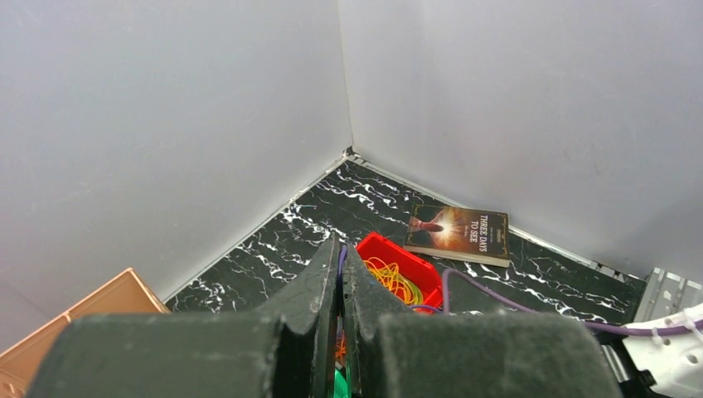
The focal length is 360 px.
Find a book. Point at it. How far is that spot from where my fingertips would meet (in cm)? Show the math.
Where the fingertips would meet: pixel (339, 245), depth ≈ 14.9 cm
Book: pixel (453, 232), depth ≈ 76.9 cm
Forward = object depth - fingertip depth = 76.9 - 14.9 = 62.0 cm
Right of the fingertips ≈ 23.4 cm
Down from the fingertips ≈ 4.7 cm
Straight-line distance = √(forward² + right² + down²) = √(62.0² + 23.4² + 4.7²) = 66.4 cm
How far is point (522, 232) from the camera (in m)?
0.77
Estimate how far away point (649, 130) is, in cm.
52.5
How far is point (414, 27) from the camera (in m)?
0.69
